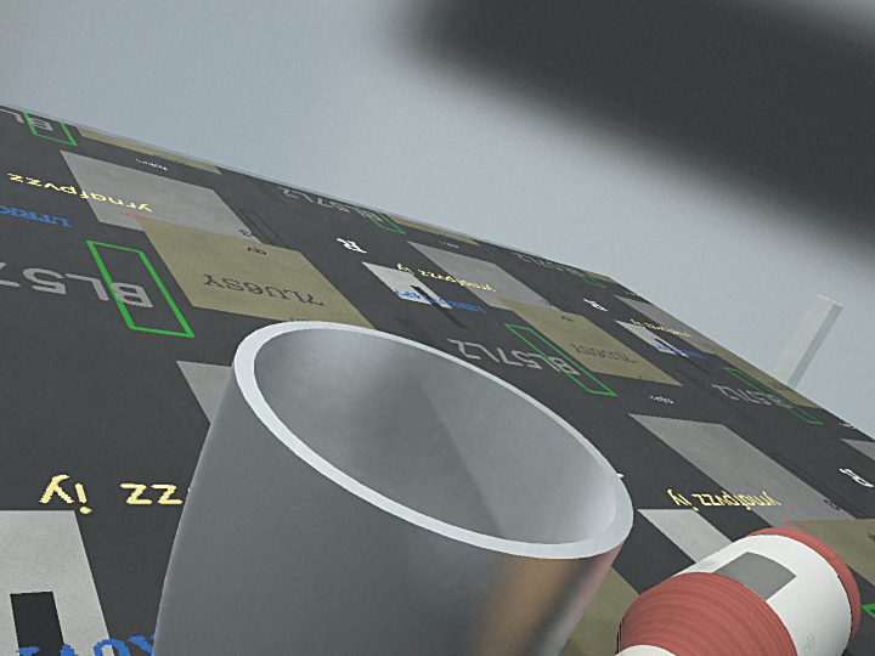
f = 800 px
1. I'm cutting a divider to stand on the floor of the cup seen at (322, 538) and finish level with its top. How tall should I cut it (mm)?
Around 76 mm
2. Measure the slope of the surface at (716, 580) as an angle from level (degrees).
Around 22°
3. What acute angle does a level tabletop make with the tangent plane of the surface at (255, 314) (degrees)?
Around 0°
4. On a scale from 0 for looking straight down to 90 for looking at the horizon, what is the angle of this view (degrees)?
Around 74°
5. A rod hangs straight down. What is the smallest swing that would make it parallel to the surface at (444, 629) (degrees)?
Around 1°
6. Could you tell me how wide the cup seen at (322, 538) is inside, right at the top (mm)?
Around 85 mm
